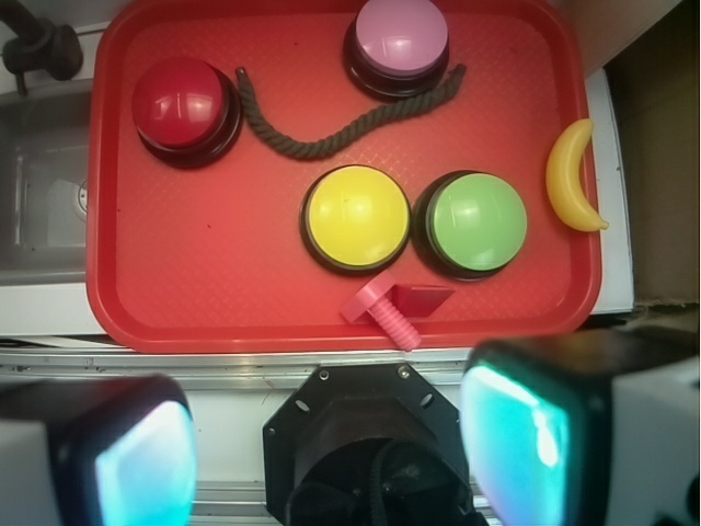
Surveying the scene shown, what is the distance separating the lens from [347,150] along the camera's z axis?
0.976 ft

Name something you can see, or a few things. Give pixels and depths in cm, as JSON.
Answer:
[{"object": "pink bolt", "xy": [380, 307], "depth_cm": 26.1}, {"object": "pink button", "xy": [401, 35], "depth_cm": 26.6}, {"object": "tray", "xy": [218, 286], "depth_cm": 29.0}]

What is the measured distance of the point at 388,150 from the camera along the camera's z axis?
0.978ft

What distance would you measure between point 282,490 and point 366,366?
0.11 metres

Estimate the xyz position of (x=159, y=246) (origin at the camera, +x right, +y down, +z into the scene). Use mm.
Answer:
(-141, -18, 291)

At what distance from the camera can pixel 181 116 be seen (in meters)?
0.27

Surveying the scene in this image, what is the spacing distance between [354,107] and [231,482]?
12.67 inches

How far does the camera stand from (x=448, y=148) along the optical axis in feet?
0.98

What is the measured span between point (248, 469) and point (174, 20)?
0.39m

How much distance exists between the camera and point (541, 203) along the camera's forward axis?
299 millimetres

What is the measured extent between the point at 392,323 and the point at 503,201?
0.12 m

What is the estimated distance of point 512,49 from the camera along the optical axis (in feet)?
1.00

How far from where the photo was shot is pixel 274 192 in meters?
0.29

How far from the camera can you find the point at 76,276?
0.29m

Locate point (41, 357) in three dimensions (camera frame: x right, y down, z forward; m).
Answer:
(-0.244, 0.075, 0.284)
